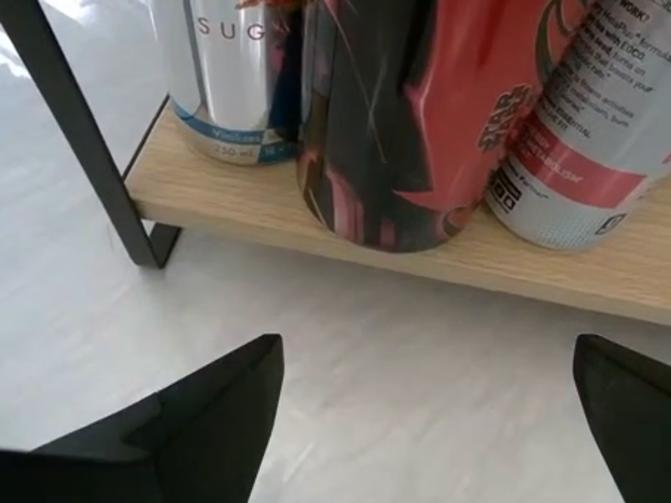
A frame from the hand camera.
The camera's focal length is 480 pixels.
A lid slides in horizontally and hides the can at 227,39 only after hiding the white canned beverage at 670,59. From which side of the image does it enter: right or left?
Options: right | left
right
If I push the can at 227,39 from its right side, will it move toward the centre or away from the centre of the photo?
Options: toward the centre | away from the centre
away from the centre
